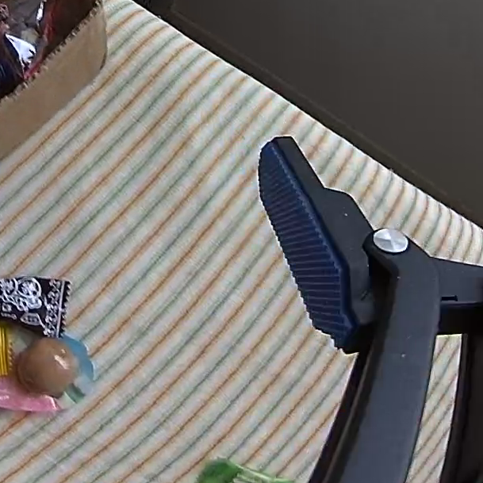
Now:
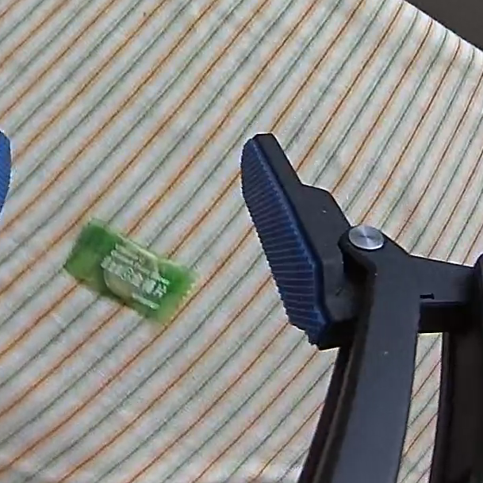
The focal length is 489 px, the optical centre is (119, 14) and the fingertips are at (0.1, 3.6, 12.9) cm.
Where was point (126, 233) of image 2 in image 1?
[243, 463]
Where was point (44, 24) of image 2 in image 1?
[161, 288]
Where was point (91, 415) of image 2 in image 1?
out of view
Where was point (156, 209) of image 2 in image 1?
[269, 442]
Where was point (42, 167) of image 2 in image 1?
[168, 420]
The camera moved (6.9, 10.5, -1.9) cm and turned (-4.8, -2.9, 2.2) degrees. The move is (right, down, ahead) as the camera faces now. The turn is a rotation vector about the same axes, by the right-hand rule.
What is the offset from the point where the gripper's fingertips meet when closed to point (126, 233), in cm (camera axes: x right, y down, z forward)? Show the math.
In image 1: (243, 463)
Lens distortion: too large to triangulate
Estimated depth ≈ 17.8 cm
Right of the camera ≈ 0.3 cm
Down from the camera ≈ 8.6 cm
From the fingertips = (right, down, depth) - fingertips = (0.3, 8.6, 17.8) - (0.1, 3.6, 12.9) = (0.2, 5.0, 4.9) cm
If I closed now, would that point be between the fingertips? no
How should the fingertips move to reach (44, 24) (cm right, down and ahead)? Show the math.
In image 1: (161, 288)
Lens distortion: too large to triangulate
Estimated depth ≈ 22.9 cm
Right of the camera = (x - centre x) · depth / focal length = (44 - 119) · 22.9 / 489 = -3.5 cm
Down from the camera = (y - centre y) · depth / focal length = (24 - 14) · 22.9 / 489 = 0.5 cm
From the fingertips = (right, down, depth) - fingertips = (-3.5, 0.5, 22.9) - (0.1, 3.6, 12.9) = (-3.6, -3.1, 10.0) cm
If I closed now, would that point be between the fingertips? no
